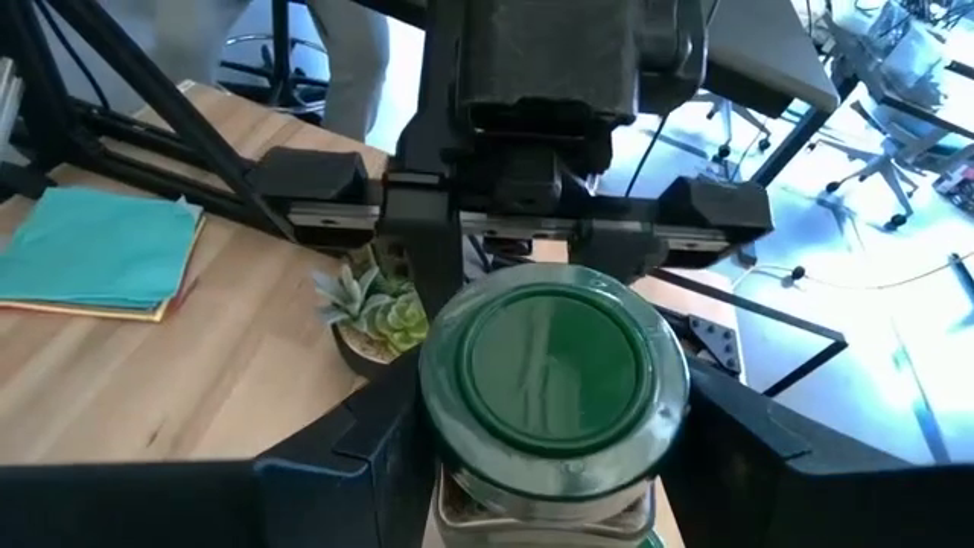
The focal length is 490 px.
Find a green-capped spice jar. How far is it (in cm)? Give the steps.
Pixel: (556, 378)
Edges: (430, 333), (665, 451)
Size in the image = sqrt((665 - 430)^2 + (451 - 333)^2) = 263 px
Physical size: about 4.1 cm
Distance from the camera = focal length * physical size / size in the image = 490 * 4.1 / 263 = 7.6 cm
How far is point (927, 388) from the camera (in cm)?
183.9
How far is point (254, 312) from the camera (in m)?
0.445
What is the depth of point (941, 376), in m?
1.906
